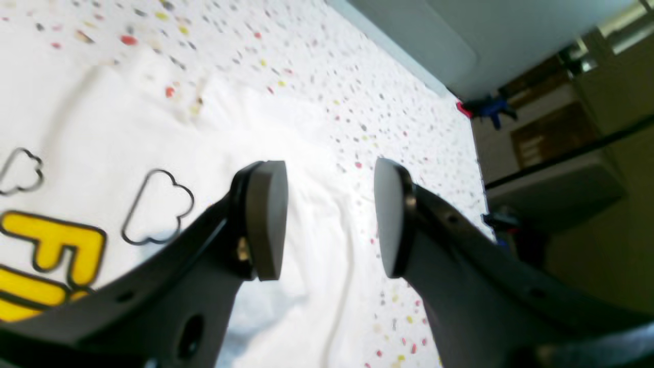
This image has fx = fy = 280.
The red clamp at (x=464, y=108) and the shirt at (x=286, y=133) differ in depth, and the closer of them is the shirt.
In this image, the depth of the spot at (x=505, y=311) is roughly 5 centimeters.
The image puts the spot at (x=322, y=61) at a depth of 47 centimeters.
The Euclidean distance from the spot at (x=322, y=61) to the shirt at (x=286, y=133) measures 18 centimeters.
